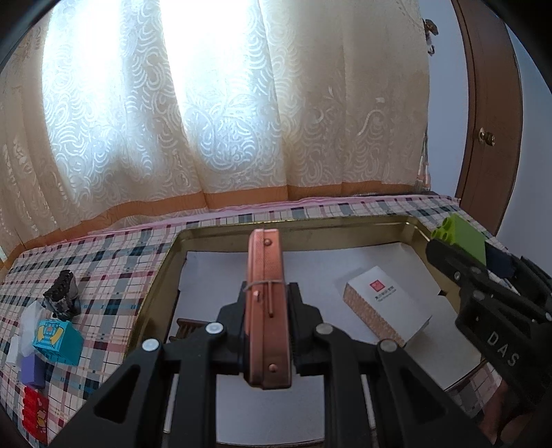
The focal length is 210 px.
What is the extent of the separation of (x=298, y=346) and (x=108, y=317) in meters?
0.225

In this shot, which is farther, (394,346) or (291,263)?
(291,263)

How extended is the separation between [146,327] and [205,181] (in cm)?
26.0

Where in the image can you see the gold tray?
[162,276]

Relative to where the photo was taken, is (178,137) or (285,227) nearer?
(285,227)

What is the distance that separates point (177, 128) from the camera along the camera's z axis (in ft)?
0.863

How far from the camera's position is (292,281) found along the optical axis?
21.1 cm

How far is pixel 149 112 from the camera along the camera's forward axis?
0.756 feet

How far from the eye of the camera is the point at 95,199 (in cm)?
29.6

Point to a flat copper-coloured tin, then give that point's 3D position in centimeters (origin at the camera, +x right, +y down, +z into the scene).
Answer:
(266, 303), at (-0.2, 2.7, 8.2)

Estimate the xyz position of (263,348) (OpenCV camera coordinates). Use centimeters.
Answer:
(-0.2, 4.2, 7.1)

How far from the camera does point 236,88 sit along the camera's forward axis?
239 mm

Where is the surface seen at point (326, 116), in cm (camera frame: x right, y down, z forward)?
(9.1, -19.2, 29.1)

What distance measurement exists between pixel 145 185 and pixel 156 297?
0.242 meters

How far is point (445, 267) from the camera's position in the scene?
9.6 cm

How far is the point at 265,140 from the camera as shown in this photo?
29.8 cm

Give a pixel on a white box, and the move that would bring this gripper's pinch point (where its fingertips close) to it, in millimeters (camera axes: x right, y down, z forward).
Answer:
(386,310), offset (93, 24, 10)

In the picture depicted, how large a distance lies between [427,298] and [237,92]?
34.8cm

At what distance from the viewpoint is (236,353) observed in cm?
7.0

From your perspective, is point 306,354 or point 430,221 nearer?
point 306,354
